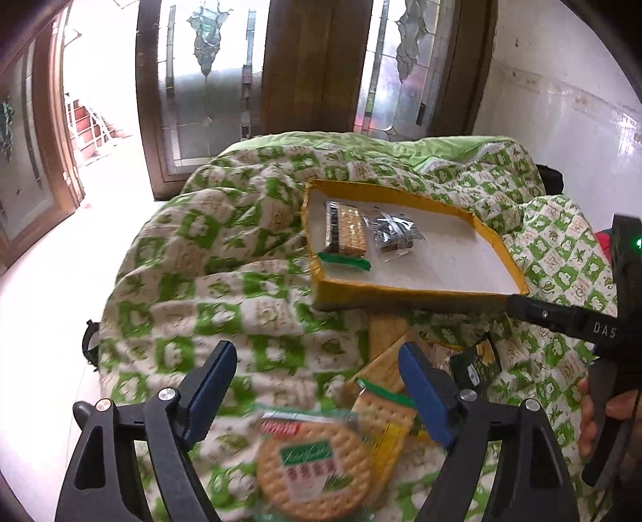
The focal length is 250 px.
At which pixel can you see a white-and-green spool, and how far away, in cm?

No white-and-green spool in view, so I can't say.

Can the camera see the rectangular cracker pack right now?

yes

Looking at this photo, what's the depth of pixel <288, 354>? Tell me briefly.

Pixel <288, 354> sits about 19.9 cm away.

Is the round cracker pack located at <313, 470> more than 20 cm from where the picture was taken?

no

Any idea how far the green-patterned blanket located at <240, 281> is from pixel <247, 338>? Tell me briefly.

I get 6.1 cm.

